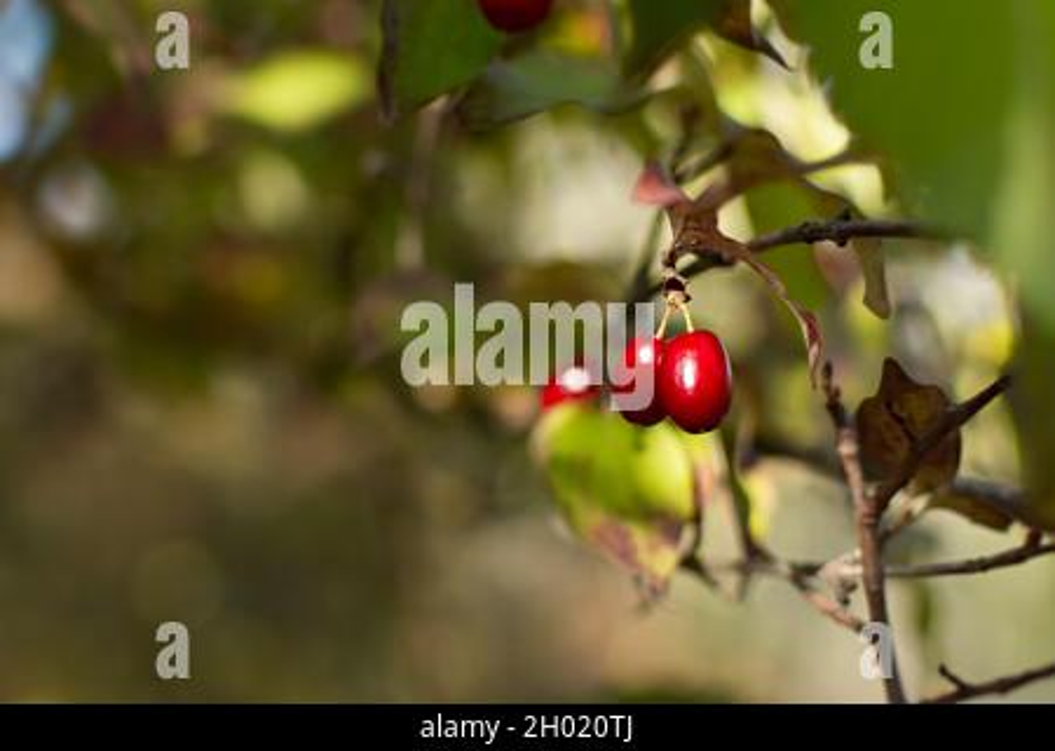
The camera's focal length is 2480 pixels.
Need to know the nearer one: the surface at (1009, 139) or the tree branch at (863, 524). the surface at (1009, 139)
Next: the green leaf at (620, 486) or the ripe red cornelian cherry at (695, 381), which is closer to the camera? the ripe red cornelian cherry
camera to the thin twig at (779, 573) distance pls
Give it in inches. around 19.1 inches
